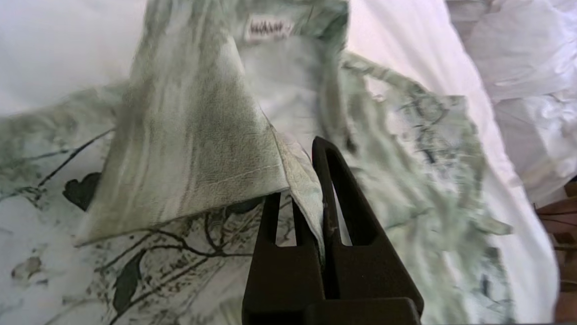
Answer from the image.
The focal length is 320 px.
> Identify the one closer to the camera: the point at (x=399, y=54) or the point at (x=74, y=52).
the point at (x=74, y=52)
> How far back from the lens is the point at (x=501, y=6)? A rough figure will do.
894 mm
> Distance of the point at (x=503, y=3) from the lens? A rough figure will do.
891 mm
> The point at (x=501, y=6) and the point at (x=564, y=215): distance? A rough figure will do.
1026 mm
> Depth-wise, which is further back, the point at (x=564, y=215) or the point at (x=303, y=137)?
the point at (x=564, y=215)
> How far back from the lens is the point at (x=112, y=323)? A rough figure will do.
161 mm
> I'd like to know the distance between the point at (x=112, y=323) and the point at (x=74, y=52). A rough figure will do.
147 mm
